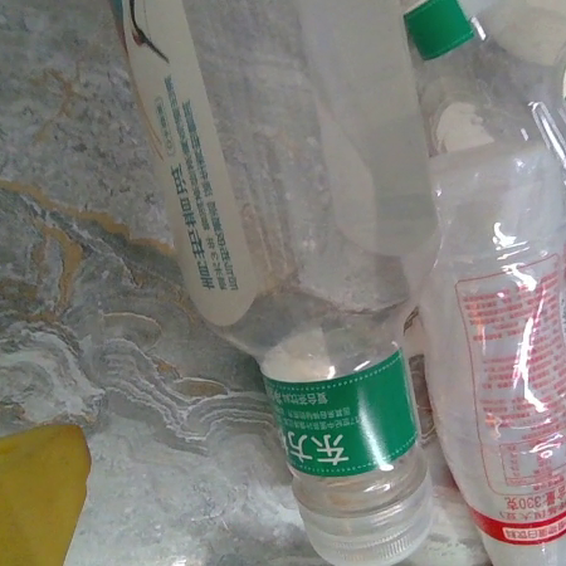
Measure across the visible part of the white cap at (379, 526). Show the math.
Physical span ≈ 3.5 cm
Endpoints: (312, 544), (431, 513)
Span in pixels = √((431 - 312)² + (544 - 513)²) = 123 px
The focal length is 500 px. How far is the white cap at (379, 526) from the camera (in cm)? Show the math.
Depth = focal length × physical span / span in pixels = 500 × 3.5 / 123 = 14.2 cm
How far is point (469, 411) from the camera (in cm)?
16.7
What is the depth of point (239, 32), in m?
0.154
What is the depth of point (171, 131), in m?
0.107
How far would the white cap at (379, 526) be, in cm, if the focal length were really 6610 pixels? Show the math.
Depth = focal length × physical span / span in pixels = 6610 × 3.5 / 123 = 188.1 cm
